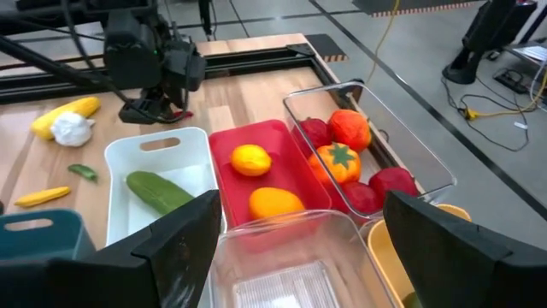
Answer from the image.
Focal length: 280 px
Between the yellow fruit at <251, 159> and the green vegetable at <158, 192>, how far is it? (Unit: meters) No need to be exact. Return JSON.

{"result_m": 0.14}

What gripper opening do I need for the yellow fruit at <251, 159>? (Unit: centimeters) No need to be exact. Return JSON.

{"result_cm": 6}

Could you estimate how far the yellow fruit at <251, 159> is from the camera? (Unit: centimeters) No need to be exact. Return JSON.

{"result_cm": 43}

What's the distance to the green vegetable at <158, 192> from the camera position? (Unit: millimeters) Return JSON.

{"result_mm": 382}

